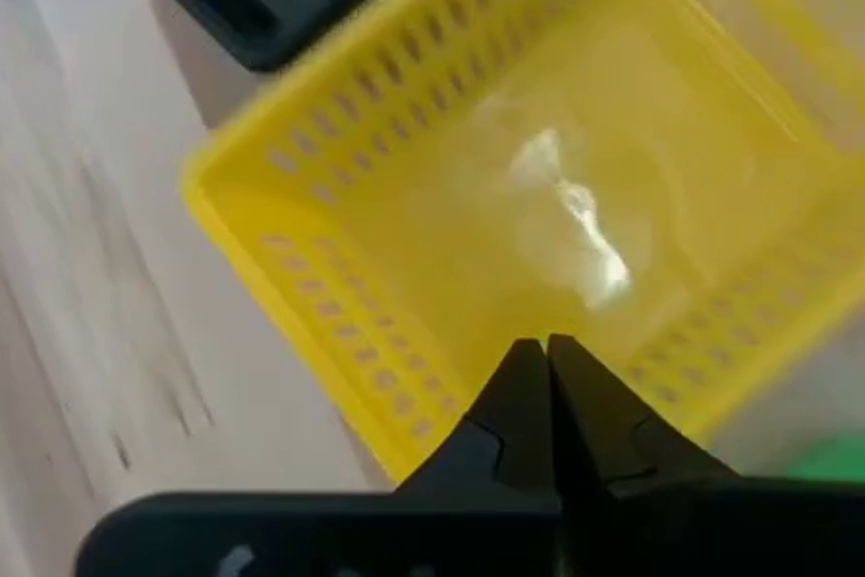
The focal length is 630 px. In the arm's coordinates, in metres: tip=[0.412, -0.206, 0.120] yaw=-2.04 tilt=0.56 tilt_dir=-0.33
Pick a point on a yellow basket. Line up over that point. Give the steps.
Yellow basket: pixel (622, 217)
Where the gripper would land: (532, 375)
Gap right in the picture ≈ 0.031 m
Gap up in the picture ≈ 0.052 m
Picture right, in the arm's axes = (cos(yaw), sin(yaw)) = (cos(-2.04), sin(-2.04)) = (-0.452, -0.892)
Picture up, in the arm's axes = (-sin(yaw), cos(yaw)) = (0.892, -0.452)
Move = gap right · picture right + gap up · picture up = 0.031 · (-0.452, -0.892) + 0.052 · (0.892, -0.452) = (0.032, -0.051) m
Target = tip + move = (0.412, -0.206) + (0.032, -0.051) = (0.444, -0.257) m
Length of the move = √(0.032² + (-0.051)²) = 0.060 m
Lined up already (within 0.02 m)? 0.060 ≥ 0.02, so no
